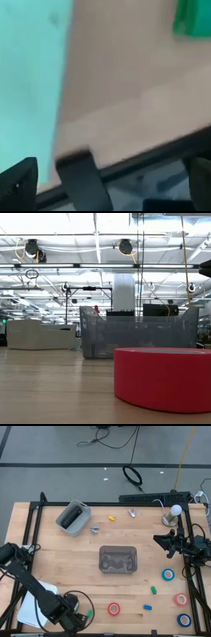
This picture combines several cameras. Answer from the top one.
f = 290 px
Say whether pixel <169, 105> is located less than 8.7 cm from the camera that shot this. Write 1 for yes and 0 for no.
0
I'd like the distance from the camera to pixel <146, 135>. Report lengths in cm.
19.8 cm.
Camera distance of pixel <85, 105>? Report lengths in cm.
17.9 cm.
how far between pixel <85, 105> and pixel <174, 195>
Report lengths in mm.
107 mm.
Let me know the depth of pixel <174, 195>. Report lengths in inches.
8.9 in.
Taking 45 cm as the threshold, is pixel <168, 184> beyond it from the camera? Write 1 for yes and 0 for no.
0
